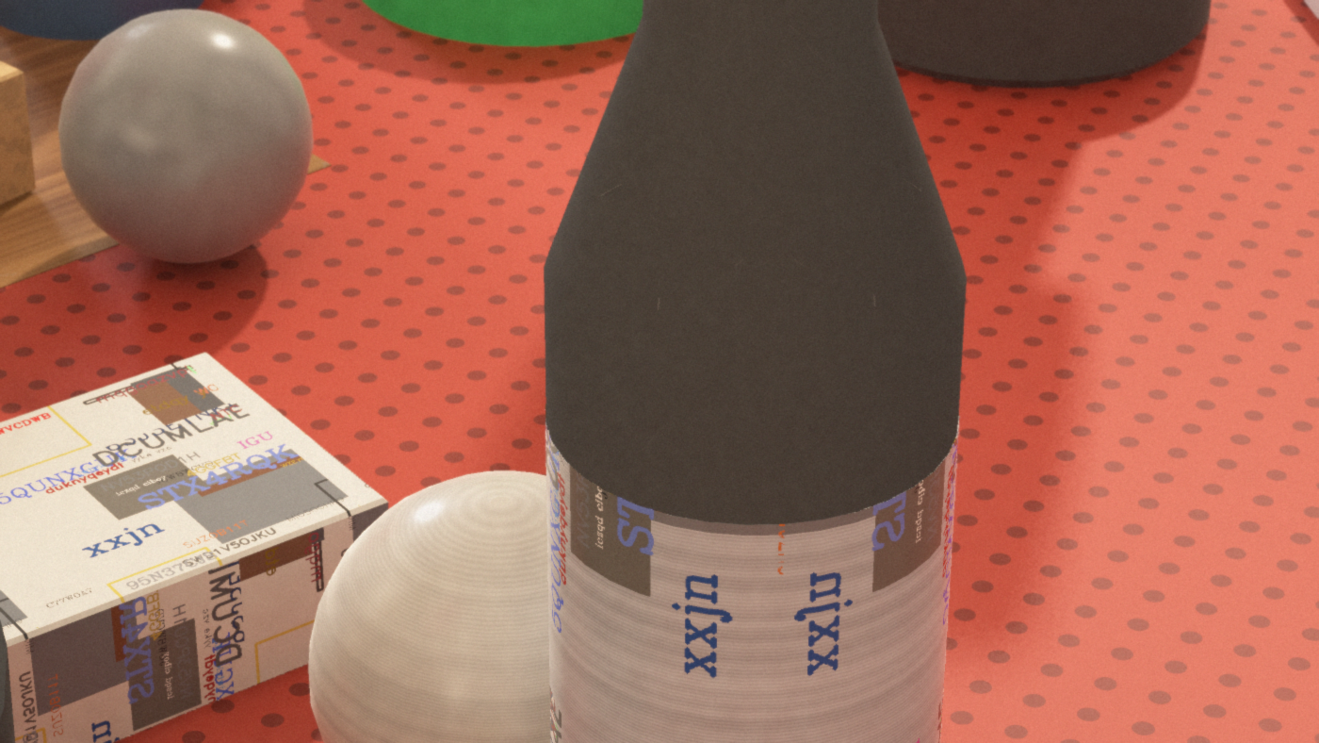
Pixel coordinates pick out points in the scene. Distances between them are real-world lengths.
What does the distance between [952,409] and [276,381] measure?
0.892ft

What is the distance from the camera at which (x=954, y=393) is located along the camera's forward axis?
1.550 ft

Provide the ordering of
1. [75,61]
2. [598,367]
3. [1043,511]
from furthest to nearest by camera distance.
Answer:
[75,61], [1043,511], [598,367]

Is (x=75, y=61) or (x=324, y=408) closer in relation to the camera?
(x=324, y=408)

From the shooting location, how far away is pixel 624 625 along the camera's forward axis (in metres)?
0.476

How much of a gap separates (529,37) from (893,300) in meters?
0.418

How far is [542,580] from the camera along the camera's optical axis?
0.541 meters

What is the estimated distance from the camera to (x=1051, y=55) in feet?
2.726

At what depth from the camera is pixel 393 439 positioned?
0.695 metres

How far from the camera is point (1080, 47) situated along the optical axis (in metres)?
0.831

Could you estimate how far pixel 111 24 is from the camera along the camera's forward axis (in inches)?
33.86

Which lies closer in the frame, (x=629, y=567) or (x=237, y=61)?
(x=629, y=567)

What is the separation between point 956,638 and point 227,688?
13.8 cm

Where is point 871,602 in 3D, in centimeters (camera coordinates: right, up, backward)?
(3.0, -3.3, -47.2)

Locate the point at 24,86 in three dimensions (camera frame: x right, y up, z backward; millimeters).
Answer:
(-148, 66, -775)

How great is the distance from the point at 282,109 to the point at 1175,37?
242mm

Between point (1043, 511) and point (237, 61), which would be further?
point (237, 61)

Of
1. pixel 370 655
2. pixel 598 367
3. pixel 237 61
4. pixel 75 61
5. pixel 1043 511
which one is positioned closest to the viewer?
pixel 598 367

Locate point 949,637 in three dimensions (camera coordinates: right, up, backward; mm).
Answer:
(55, -51, -635)

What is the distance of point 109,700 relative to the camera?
1.968 ft

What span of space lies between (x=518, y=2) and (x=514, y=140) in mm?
55

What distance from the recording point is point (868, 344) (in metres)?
0.450

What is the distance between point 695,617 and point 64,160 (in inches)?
12.45
